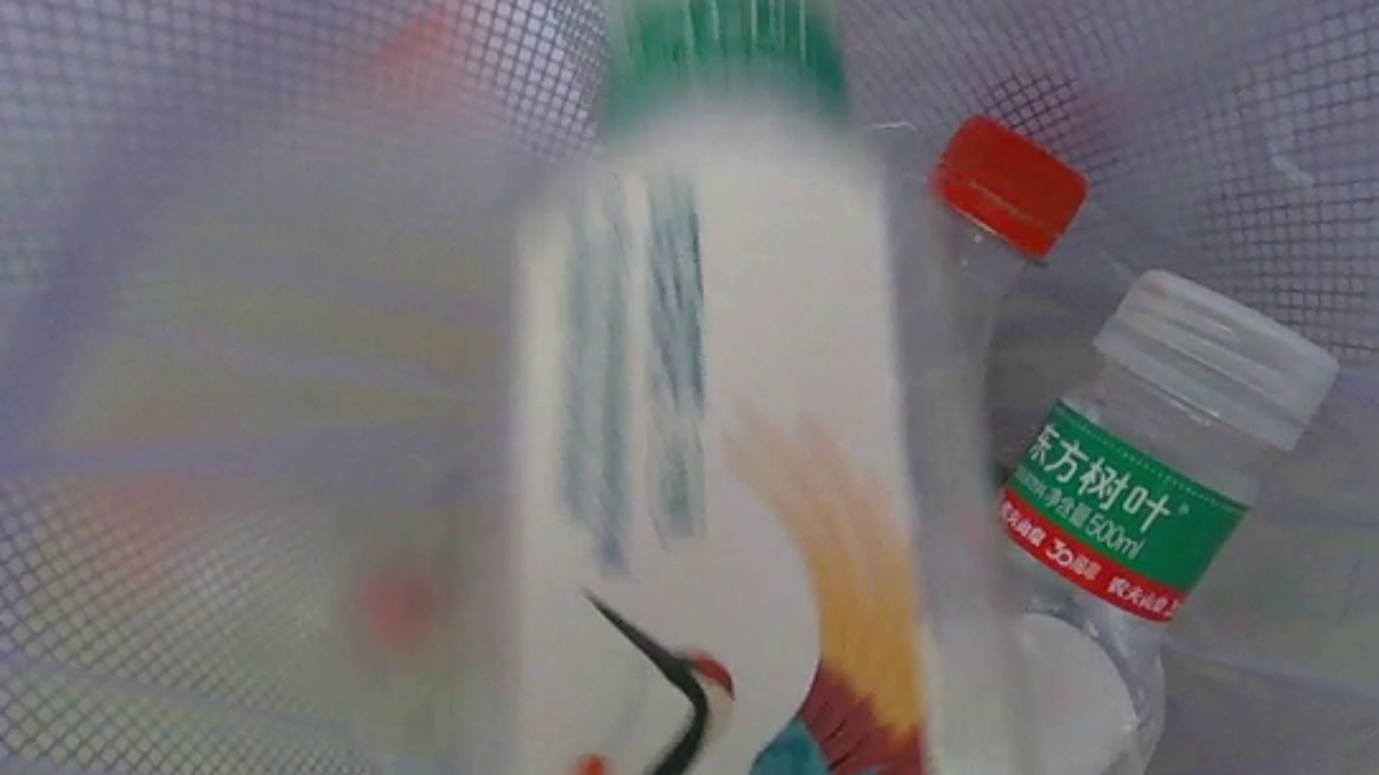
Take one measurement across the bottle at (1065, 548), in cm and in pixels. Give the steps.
Actual span ≈ 3.6 cm
Opposite edges: (1000, 516), (1183, 605)
Span in pixels = √((1183 - 1000)² + (605 - 516)²) = 203 px
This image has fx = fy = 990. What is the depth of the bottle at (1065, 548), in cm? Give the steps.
Depth = focal length × actual span / span in pixels = 990 × 3.6 / 203 = 17.6 cm
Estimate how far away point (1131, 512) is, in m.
0.176
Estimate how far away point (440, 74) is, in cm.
18.8
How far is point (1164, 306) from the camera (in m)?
0.177
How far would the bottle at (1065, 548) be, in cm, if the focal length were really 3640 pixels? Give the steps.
Depth = focal length × actual span / span in pixels = 3640 × 3.6 / 203 = 64.6 cm
